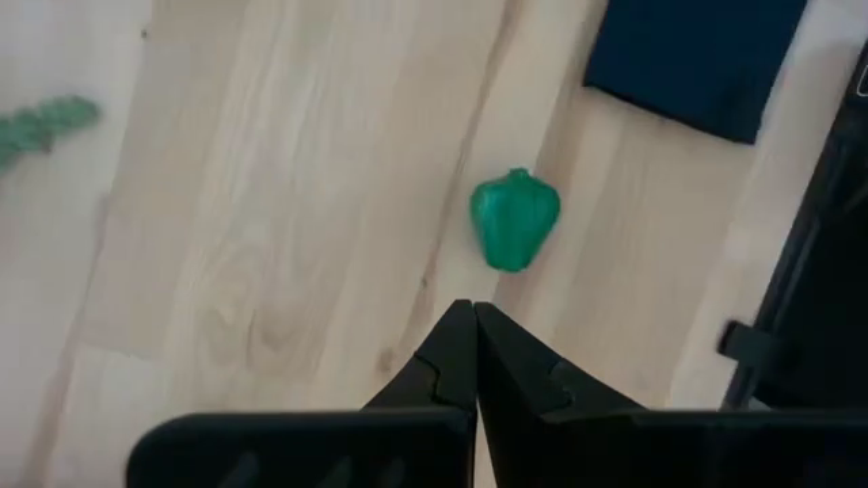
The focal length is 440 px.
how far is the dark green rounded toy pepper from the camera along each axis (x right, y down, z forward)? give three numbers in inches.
[1.7, -1.0, 9.9]

